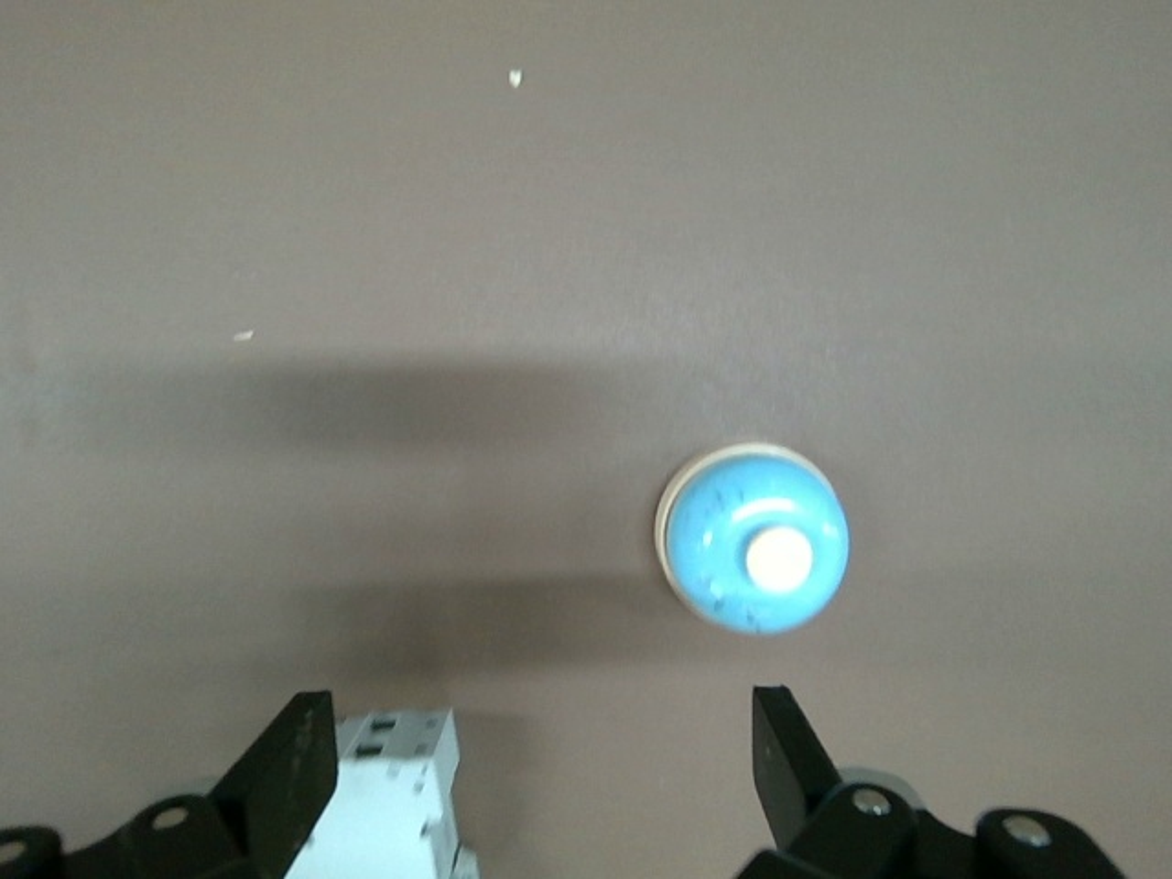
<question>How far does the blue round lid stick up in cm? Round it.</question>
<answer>4 cm</answer>
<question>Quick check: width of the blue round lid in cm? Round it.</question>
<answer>6 cm</answer>
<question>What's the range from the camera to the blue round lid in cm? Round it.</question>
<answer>21 cm</answer>
